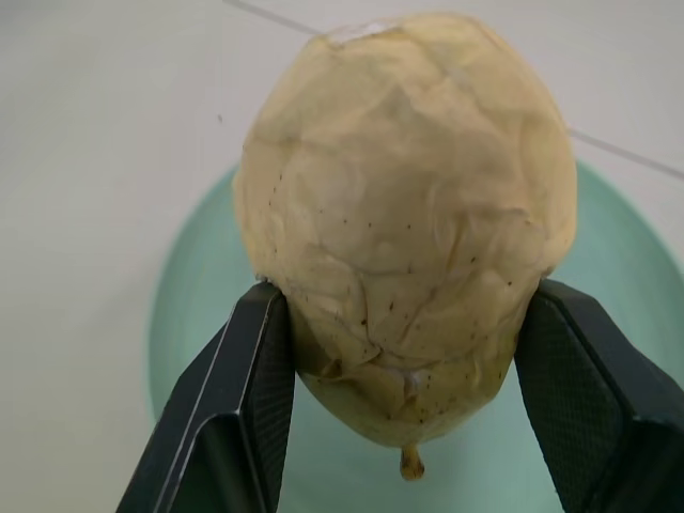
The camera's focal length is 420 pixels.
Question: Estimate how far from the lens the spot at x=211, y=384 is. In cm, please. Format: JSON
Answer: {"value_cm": 6.2}

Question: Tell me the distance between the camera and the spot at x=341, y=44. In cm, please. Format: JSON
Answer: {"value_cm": 7.1}

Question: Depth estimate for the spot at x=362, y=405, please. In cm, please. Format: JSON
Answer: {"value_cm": 7.8}

